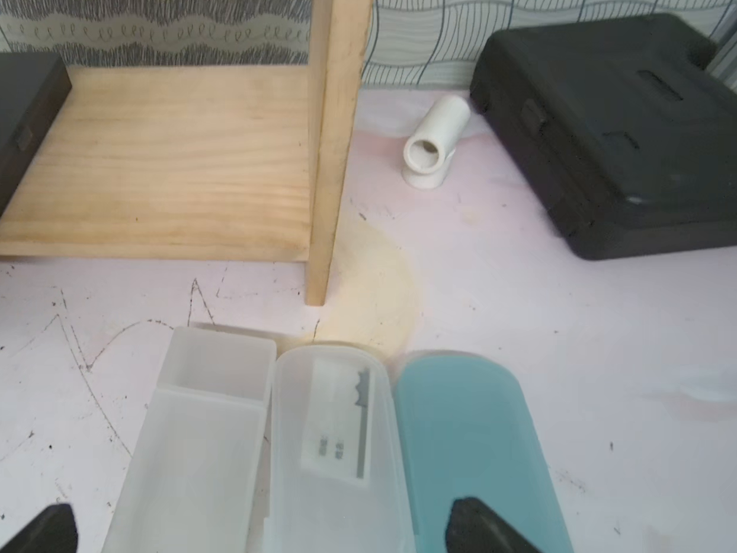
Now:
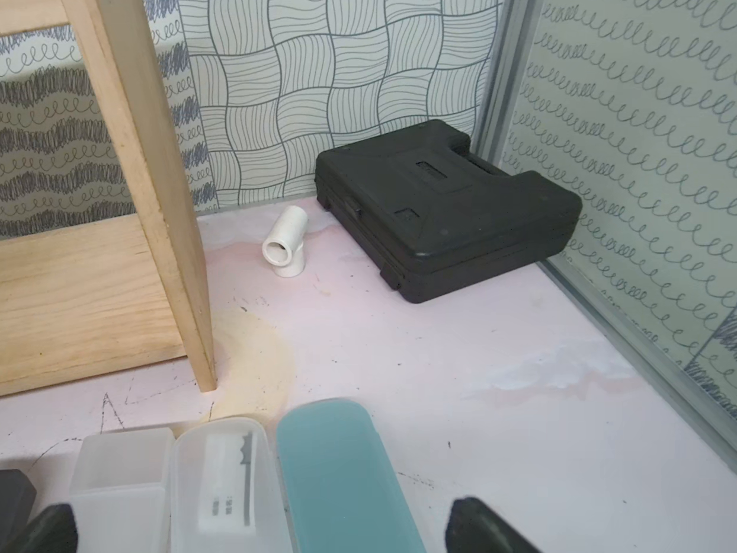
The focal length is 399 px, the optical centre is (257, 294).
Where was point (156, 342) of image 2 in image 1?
[276, 238]
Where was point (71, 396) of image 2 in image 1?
[156, 272]
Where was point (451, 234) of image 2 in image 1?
[684, 181]
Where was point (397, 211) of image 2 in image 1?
[606, 133]
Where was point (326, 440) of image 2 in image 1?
[462, 403]
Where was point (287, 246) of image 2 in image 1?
[440, 149]
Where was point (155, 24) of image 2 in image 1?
out of view
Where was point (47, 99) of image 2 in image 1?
out of view
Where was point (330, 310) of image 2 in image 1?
[471, 243]
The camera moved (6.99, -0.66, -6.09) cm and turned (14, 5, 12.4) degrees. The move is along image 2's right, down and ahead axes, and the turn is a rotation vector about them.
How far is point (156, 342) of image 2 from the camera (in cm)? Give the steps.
In image 1: (276, 238)
Lens distortion: small
With the camera's turn undone = (276, 238) rotated by (-14, -5, -12.4) degrees = (239, 336)
Shift in x = 239 - 156 = 83 px
Pixels from centre = 239 - 257 = -18 px
Depth = (focal length * move right - pixels from centre * move ahead) / shift = (399 * 6.99 - (-18) * (-6.09)) / 83 = (2789.01 - 109.62) / 83 = 2679.39 / 83 = 32.3 cm
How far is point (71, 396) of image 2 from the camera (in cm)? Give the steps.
In image 1: (156, 272)
Lens distortion: small
With the camera's turn undone = (156, 272) rotated by (-14, -5, -12.4) degrees = (124, 398)
Shift in x = 124 - 71 = 53 px
Pixels from centre = 124 - 257 = -133 px
Depth = (focal length * move right - pixels from centre * move ahead) / shift = (399 * 6.99 - (-133) * (-6.09)) / 53 = (2789.01 - 809.97) / 53 = 1979.04 / 53 = 37.3 cm
